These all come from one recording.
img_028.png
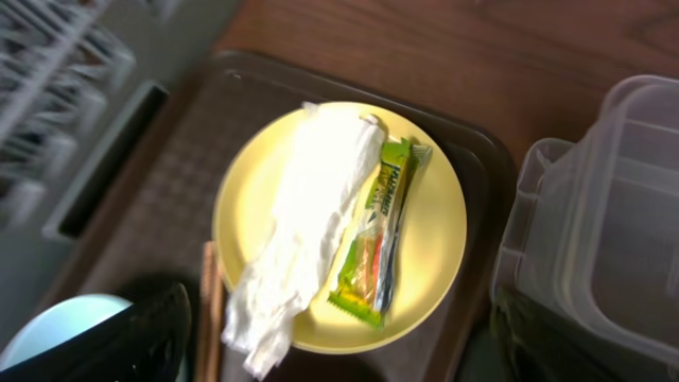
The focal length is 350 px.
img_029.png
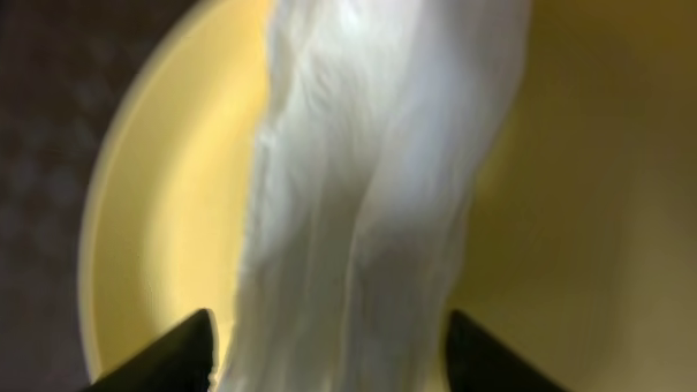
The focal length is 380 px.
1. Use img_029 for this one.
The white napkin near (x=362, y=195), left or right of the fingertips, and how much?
right 11 mm
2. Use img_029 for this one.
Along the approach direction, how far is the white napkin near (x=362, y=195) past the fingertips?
27 mm
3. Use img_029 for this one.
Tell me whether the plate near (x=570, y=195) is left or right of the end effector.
right
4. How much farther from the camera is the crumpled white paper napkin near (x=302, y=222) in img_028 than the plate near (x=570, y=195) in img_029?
151 mm
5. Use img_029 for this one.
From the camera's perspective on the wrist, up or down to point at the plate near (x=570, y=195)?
up
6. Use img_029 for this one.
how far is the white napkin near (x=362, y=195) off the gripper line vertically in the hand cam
up 29 mm
